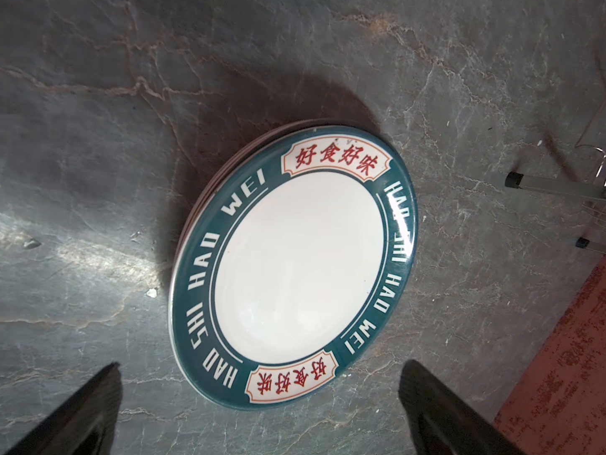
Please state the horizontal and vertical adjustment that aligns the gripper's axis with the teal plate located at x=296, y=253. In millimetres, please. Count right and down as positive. 25, 24
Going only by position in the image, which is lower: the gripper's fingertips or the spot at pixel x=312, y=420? the spot at pixel x=312, y=420
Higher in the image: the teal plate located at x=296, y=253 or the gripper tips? the teal plate located at x=296, y=253
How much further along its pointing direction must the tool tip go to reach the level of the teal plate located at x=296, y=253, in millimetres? 106
